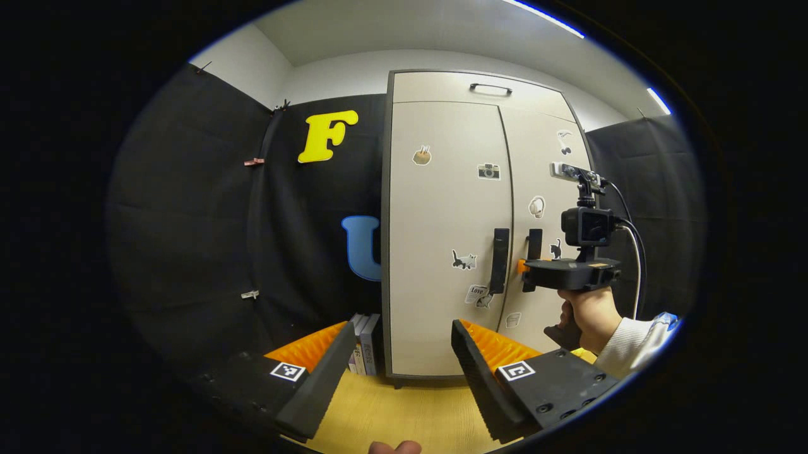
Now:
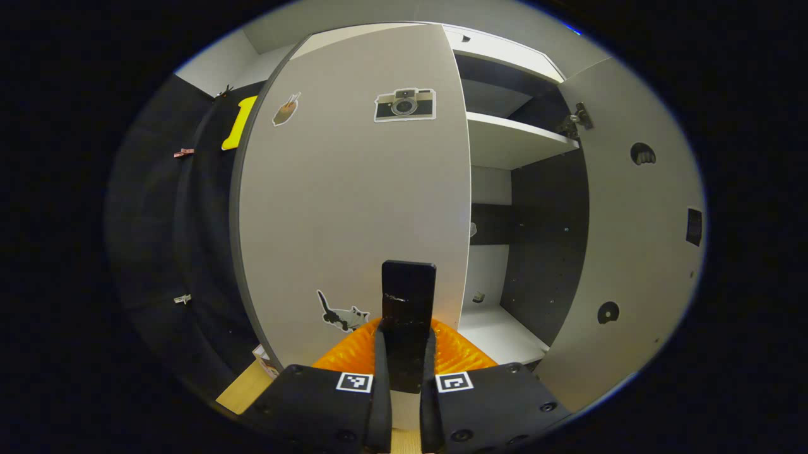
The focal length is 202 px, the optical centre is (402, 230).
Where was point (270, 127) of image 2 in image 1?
[412, 165]
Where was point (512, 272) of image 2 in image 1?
hidden
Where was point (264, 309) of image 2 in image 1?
[400, 273]
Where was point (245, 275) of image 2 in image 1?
[391, 251]
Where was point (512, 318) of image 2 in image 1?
hidden
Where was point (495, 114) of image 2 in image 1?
hidden
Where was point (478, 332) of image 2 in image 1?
hidden
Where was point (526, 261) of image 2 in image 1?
hidden
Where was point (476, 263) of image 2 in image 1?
hidden
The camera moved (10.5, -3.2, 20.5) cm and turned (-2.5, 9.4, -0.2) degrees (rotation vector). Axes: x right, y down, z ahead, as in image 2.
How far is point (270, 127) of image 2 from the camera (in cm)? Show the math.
Same point in image 1: (412, 165)
Lens distortion: too large to triangulate
Estimated depth ≈ 17.1 cm
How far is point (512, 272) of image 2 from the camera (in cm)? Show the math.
Same point in image 1: hidden, so can't triangulate
Estimated depth ≈ 47.8 cm
